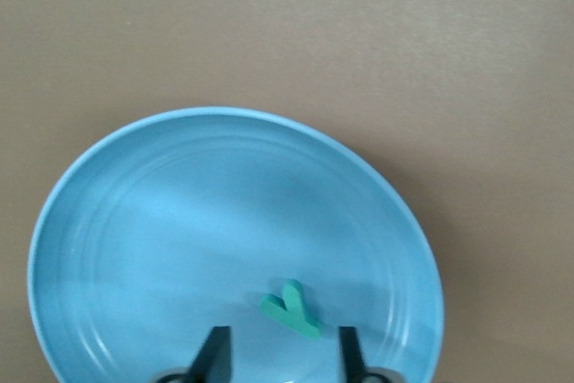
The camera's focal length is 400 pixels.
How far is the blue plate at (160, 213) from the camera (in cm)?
18.5
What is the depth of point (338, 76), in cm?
17.9
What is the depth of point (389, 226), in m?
0.18
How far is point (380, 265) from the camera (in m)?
0.19
